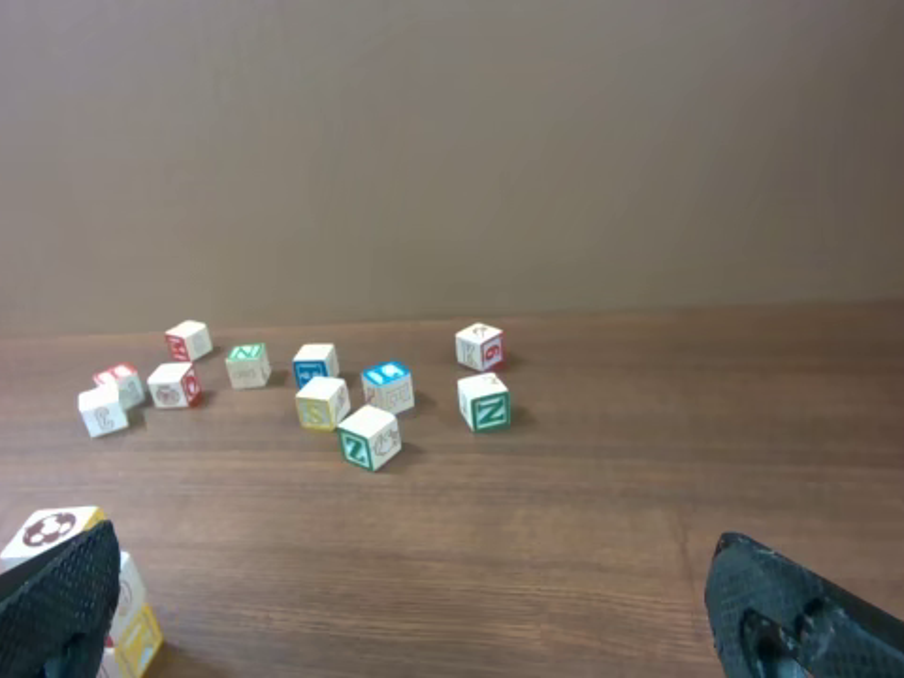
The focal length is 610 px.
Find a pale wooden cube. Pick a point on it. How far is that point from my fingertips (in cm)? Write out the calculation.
Where the fingertips would meet: at (412, 561), depth ≈ 9.5 cm
Pale wooden cube: at (321, 398), depth ≈ 46.5 cm
Forward = object depth − fingertip depth = 46.5 − 9.5 = 37.0 cm
Right of the fingertips ≈ -7.0 cm
Down from the fingertips ≈ 1.1 cm
Straight-line distance = √(forward² + right² + down²) = √(37.0² + (-7.0)² + 1.1²) = 37.7 cm
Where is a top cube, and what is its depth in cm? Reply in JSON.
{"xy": [187, 339], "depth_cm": 60.9}
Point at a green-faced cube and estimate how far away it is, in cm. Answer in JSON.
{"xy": [245, 356], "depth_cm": 54.5}
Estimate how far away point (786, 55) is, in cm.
49.9
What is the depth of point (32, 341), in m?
0.721
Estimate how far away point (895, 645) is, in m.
0.061
